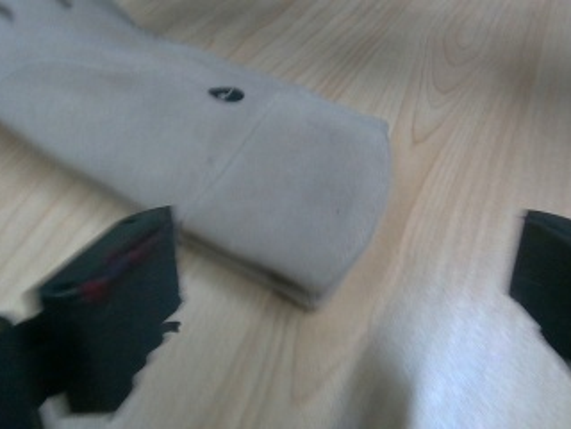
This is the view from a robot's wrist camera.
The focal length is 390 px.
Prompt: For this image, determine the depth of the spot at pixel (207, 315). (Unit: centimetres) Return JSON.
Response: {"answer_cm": 13.4}

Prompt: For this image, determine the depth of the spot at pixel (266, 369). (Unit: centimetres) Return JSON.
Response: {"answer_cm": 12.4}

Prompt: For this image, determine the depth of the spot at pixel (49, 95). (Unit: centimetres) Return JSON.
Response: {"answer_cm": 17.9}

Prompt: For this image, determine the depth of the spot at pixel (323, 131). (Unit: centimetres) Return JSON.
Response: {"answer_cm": 17.8}

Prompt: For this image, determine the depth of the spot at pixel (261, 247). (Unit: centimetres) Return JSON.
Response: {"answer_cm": 14.4}

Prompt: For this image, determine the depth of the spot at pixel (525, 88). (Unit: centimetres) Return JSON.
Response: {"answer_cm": 21.9}

